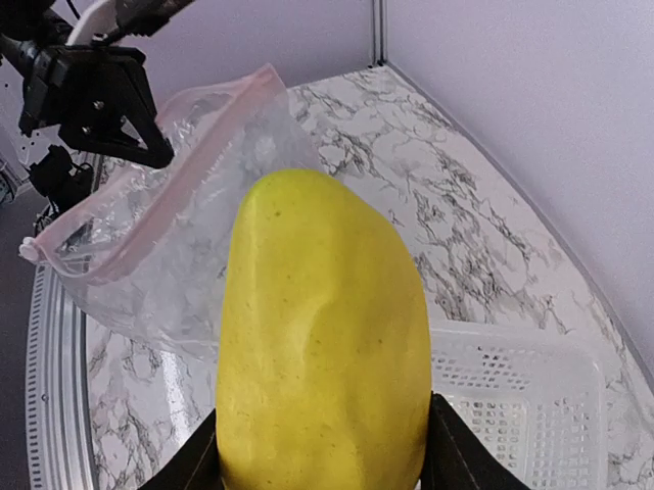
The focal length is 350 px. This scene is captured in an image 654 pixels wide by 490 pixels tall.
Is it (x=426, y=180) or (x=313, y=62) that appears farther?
(x=313, y=62)

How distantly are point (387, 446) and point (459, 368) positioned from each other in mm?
278

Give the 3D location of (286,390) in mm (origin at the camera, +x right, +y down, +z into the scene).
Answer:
(-6, 29, 64)

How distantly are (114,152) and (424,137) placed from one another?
524 mm

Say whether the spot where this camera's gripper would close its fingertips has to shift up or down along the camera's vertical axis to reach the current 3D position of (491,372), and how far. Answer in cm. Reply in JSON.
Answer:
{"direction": "down", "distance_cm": 7.5}

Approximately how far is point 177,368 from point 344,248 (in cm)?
40.0

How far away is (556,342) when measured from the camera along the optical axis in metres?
0.263

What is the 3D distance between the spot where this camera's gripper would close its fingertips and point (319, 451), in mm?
33

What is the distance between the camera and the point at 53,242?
189 mm

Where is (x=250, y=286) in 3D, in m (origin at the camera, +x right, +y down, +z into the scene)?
(-0.014, 0.009, 0.071)

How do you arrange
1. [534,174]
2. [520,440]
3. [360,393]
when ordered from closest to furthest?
1. [360,393]
2. [520,440]
3. [534,174]

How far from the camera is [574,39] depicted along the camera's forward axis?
307 mm

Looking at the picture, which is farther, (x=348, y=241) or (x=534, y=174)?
(x=534, y=174)

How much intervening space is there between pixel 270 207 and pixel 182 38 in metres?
0.758

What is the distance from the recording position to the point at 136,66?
202 millimetres

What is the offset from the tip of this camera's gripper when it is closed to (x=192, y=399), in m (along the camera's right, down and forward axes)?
(-0.150, 0.134, 0.277)

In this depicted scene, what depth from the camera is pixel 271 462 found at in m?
0.062

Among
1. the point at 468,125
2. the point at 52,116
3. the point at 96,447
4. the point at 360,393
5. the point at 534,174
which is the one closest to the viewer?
the point at 360,393

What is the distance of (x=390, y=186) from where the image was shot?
533 millimetres

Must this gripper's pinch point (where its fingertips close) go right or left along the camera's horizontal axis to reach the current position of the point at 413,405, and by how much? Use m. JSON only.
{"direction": "right", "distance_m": 0.022}

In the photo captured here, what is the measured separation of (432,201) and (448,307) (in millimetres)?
173

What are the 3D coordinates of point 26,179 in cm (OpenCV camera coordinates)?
(-77.6, -16.8, 70.0)

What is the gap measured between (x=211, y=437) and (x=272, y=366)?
0.028 m

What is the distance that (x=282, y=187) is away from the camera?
79 mm

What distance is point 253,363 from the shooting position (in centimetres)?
6.7

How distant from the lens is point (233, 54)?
0.705 meters

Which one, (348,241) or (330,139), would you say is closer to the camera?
(348,241)
